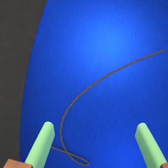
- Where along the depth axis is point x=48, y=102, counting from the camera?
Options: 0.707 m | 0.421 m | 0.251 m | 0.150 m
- 0.251 m
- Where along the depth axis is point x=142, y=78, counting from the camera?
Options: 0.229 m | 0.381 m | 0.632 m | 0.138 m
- 0.229 m
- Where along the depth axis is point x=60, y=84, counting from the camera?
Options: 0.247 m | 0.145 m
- 0.247 m
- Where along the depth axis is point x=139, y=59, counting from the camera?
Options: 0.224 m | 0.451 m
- 0.224 m
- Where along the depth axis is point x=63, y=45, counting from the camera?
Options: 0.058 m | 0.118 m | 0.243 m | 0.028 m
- 0.243 m
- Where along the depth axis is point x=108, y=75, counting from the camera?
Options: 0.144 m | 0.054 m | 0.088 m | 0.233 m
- 0.233 m
